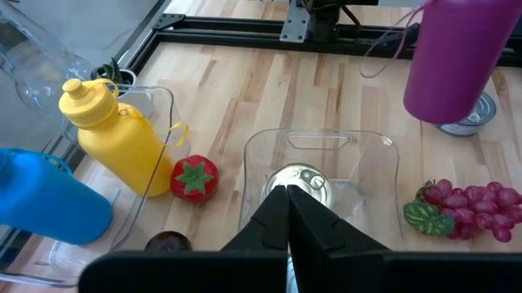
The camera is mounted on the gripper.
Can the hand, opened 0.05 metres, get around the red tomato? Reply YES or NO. NO
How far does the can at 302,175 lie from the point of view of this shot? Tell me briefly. Close to 0.344 metres.
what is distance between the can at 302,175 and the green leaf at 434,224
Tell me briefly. Looks like 0.163 metres.
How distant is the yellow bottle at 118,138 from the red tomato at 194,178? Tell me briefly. roughly 0.102 metres
